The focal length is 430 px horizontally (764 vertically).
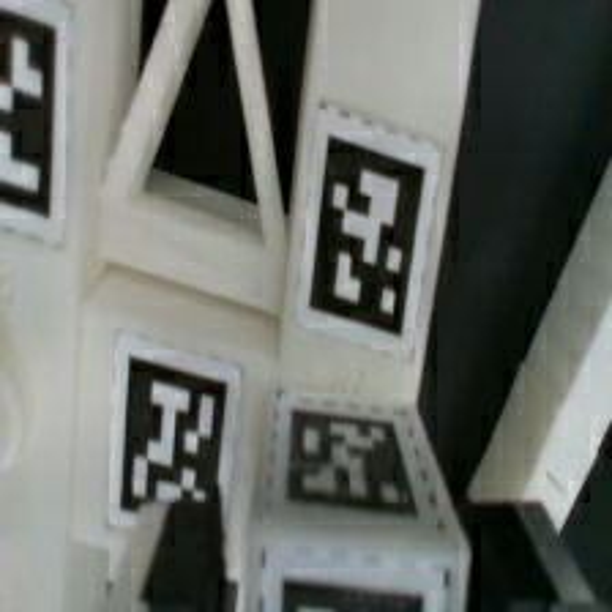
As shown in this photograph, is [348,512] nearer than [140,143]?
Yes

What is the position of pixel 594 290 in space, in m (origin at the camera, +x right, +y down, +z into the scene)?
(0.119, -0.002, 0.181)

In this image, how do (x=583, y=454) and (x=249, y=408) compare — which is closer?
(x=249, y=408)

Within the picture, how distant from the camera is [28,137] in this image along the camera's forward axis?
83mm

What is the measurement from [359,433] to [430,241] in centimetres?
2.8

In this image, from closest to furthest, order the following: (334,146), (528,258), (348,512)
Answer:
(348,512)
(334,146)
(528,258)

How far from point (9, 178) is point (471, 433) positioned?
18.8 cm

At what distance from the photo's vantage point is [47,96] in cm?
8.2

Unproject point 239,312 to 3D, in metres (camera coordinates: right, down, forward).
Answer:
(-0.016, 0.001, 0.098)

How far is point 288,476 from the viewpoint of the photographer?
70 millimetres

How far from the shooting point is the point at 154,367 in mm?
92

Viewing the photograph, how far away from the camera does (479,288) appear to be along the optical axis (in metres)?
0.195

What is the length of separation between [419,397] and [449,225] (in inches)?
1.84

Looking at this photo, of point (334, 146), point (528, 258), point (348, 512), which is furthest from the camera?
point (528, 258)

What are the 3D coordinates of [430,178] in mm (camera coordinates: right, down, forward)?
(25, -14, 89)

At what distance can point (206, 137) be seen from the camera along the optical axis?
17.6 cm

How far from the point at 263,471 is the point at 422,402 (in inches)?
5.70

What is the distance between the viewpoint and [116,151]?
3.66 inches

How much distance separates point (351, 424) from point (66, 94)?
0.212ft

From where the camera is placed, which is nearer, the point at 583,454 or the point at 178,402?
the point at 178,402

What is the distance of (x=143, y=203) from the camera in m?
0.095

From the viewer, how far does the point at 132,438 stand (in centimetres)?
9.4

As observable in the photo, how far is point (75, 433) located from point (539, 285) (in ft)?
0.614
